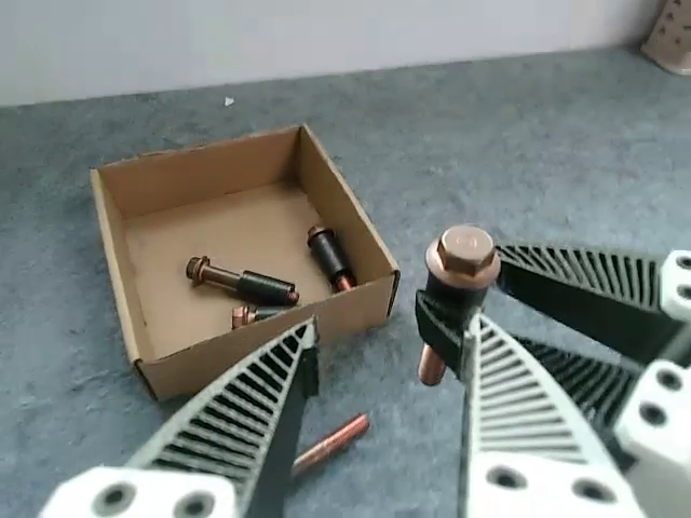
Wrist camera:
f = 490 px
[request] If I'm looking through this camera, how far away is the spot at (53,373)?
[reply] Roughly 29 centimeters from the viewpoint.
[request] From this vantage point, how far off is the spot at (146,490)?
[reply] About 7 centimeters.
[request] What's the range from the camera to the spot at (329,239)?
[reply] Around 34 centimeters.
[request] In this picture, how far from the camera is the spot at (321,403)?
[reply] The depth is 28 centimeters.
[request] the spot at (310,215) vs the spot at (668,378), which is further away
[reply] The spot at (310,215), it's more distant.
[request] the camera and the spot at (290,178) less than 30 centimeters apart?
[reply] no
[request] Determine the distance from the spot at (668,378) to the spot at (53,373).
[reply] 30 centimeters
